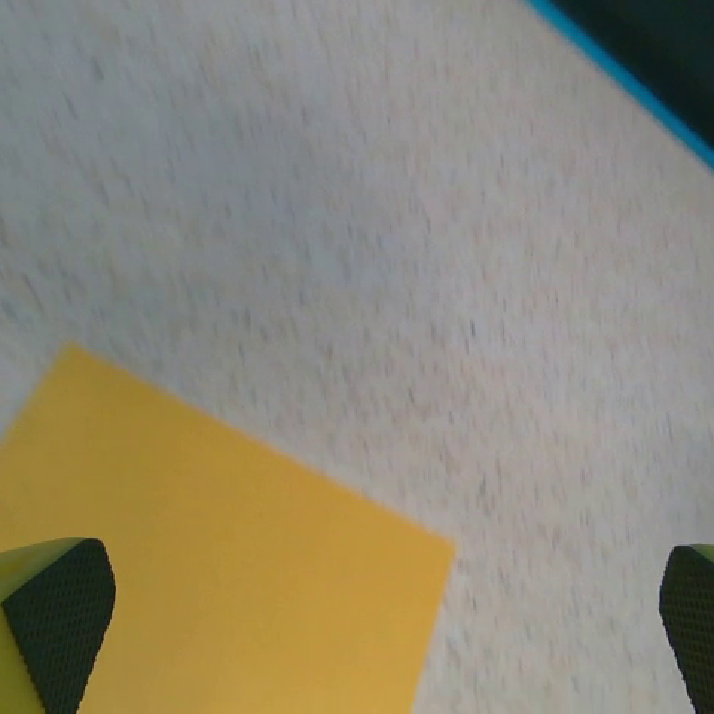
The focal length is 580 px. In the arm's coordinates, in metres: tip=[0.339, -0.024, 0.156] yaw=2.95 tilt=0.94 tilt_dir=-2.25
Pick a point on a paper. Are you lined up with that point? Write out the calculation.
Paper: pixel (277, 594)
Going straight down, the gripper lands at: (174, 555)
Error right in the picture ≈ 0.041 m
Error up in the picture ≈ -0.014 m
Picture right, in the arm's axes = (cos(yaw), sin(yaw)) = (cos(2.95), sin(2.95)) = (-0.982, 0.190)
Picture up, in the arm's axes = (-sin(yaw), cos(yaw)) = (-0.190, -0.982)
Move = error right × picture right + error up × picture up = 0.041 × (-0.982, 0.190) + (-0.014) × (-0.190, -0.982) = (-0.038, 0.022) m
New position = tip + move = (0.339, -0.024) + (-0.038, 0.022) = (0.301, -0.002) m
Distance to move = √((-0.038)² + 0.022²) = 0.044 m
Lined up (within 0.02 m)? 0.044 ≥ 0.02, so no
